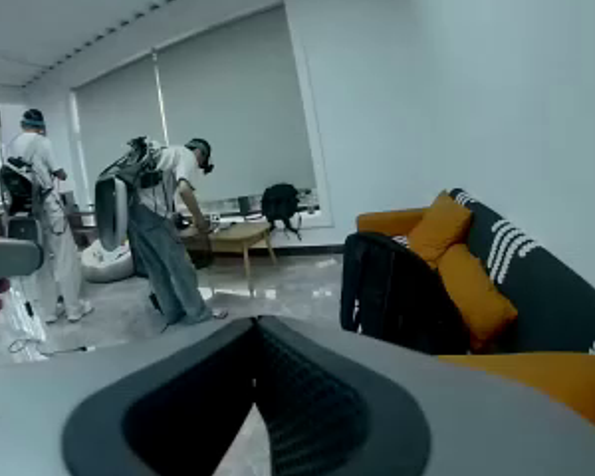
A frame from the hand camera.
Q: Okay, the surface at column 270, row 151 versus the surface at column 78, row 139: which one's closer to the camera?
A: the surface at column 270, row 151
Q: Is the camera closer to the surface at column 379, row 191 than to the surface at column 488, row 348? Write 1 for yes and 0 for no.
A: 0
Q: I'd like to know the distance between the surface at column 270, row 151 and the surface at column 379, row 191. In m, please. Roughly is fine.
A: 1.1 meters
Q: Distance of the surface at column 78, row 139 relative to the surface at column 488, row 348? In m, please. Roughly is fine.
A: 4.9 meters
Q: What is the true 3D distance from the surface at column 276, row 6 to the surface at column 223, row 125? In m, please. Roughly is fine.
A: 1.3 meters
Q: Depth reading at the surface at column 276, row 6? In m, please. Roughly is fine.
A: 2.3 meters
